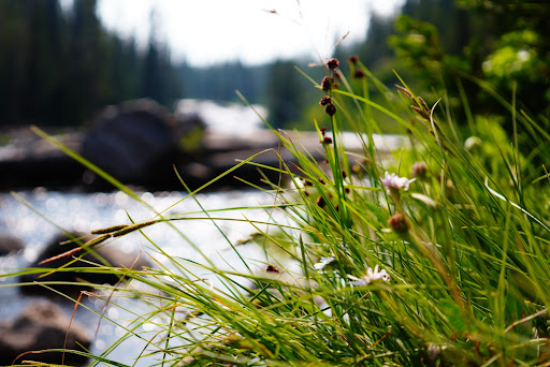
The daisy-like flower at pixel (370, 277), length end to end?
3.0 centimeters
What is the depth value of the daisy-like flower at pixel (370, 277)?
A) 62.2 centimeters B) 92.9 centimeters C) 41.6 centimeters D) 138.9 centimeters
C
